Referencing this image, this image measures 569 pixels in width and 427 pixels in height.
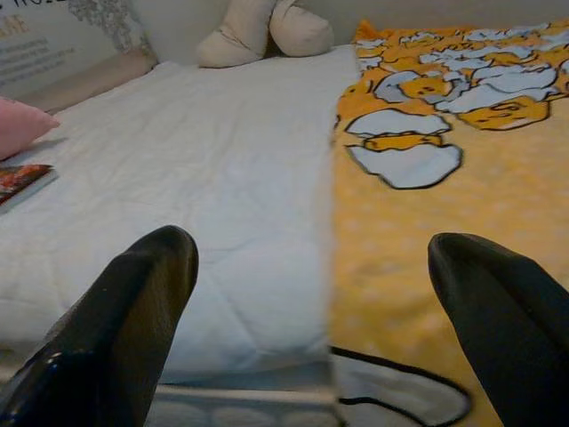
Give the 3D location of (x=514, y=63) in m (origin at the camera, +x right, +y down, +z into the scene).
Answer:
(0.475, -0.303, 0.735)

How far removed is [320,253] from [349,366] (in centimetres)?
10.1

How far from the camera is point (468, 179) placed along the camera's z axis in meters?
0.370

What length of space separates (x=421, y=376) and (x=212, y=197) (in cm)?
30.3

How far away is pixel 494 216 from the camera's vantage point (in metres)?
0.327

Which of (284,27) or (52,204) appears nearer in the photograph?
(52,204)

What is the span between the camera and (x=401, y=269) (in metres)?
0.299

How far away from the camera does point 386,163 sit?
43.3cm

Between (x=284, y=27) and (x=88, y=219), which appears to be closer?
(x=88, y=219)

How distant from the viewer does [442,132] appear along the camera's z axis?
0.489m

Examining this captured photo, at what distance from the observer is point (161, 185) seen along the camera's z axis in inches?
19.97

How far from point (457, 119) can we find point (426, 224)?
0.272 m

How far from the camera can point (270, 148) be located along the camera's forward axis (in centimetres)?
56.1

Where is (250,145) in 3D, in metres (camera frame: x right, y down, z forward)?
(-0.052, -0.107, 0.586)

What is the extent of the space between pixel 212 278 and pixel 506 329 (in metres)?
0.306

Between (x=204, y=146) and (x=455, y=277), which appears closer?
(x=455, y=277)

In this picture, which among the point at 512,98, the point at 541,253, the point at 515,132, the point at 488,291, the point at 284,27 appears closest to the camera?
the point at 488,291

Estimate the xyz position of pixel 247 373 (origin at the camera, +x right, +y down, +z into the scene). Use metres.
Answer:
(-0.031, 0.146, 0.326)

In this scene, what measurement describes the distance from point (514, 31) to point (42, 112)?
1220 mm

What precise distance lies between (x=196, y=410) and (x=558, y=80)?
2.391ft

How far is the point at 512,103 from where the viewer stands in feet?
1.785

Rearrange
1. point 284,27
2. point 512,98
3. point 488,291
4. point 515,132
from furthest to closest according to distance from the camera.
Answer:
1. point 284,27
2. point 512,98
3. point 515,132
4. point 488,291

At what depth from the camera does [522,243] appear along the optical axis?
29.7 centimetres
